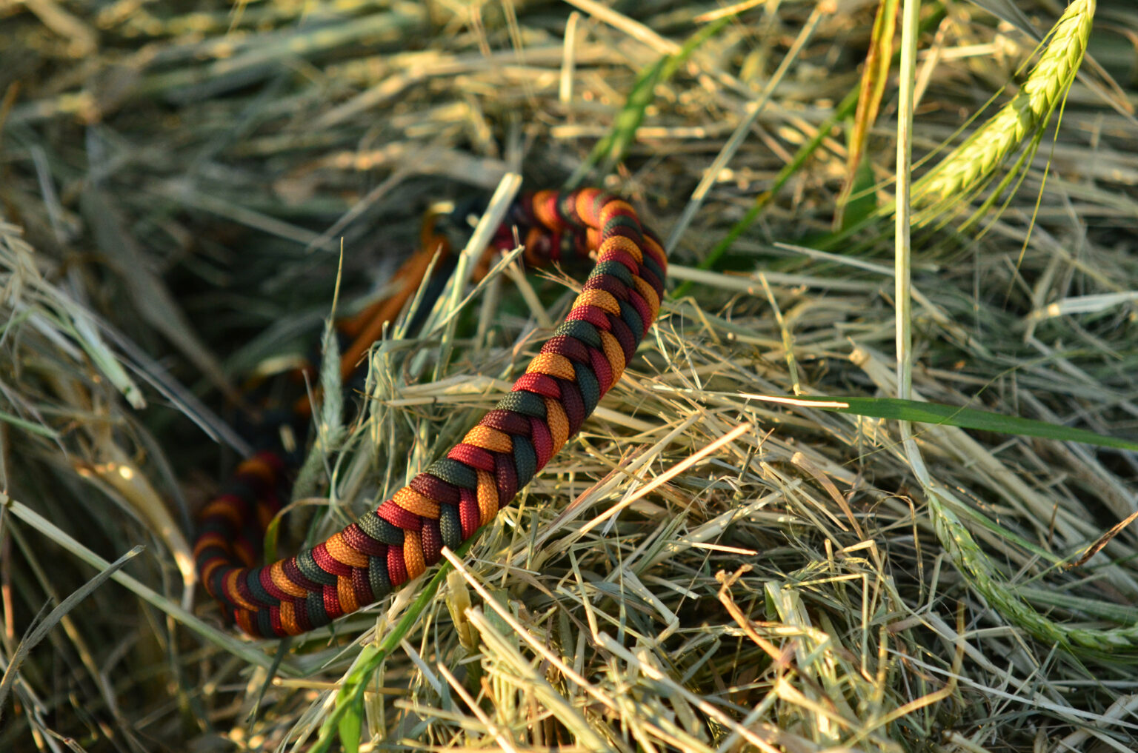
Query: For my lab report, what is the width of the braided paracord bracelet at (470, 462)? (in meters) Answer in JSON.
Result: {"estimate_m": 0.013}
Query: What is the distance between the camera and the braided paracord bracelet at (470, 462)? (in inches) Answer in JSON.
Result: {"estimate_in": 5.8}
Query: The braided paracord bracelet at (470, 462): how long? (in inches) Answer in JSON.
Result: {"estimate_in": 3.7}
